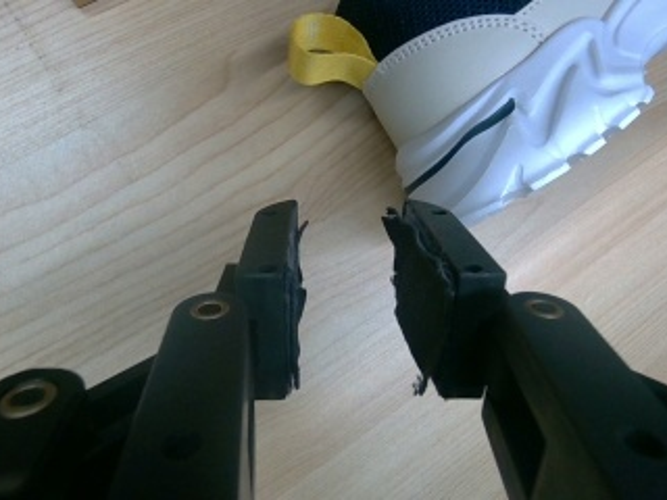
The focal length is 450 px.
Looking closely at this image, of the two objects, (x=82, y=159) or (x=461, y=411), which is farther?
(x=461, y=411)

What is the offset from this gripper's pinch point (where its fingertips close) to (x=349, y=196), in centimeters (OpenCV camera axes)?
(0.6, -2.0, 10.1)

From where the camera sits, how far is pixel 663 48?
165 mm

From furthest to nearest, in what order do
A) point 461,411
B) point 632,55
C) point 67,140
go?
point 461,411, point 67,140, point 632,55

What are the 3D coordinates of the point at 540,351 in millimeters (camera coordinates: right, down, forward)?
(31, 15, 68)

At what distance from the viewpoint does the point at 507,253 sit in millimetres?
224

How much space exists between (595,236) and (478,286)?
0.19 meters

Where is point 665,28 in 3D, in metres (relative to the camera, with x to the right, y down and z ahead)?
(0.114, -0.077, 0.159)

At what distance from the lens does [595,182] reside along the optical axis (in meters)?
0.24

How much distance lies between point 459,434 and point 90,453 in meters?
0.18

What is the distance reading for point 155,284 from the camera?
18.8 cm

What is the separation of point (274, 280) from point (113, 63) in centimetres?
15.9

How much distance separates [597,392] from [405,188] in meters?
0.12

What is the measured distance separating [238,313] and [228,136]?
0.14 m

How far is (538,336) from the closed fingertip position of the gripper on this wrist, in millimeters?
51

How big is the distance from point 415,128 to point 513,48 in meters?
0.04

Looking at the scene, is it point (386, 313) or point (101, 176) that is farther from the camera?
point (386, 313)

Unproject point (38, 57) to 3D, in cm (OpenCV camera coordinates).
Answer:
(-12.3, -8.0, 18.3)

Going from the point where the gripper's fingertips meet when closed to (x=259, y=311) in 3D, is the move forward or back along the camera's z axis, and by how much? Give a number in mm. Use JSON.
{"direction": "back", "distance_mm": 23}

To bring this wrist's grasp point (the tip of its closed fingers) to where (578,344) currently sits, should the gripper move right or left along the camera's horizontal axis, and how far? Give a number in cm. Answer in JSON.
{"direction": "right", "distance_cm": 3.6}

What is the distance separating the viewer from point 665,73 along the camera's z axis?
0.25m

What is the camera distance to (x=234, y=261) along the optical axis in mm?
195

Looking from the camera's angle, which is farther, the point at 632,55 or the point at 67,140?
the point at 67,140

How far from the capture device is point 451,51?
0.16 m

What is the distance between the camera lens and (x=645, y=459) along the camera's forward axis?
5.0 cm

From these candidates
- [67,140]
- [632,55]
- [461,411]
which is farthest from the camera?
[461,411]

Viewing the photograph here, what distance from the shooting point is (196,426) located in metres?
0.06
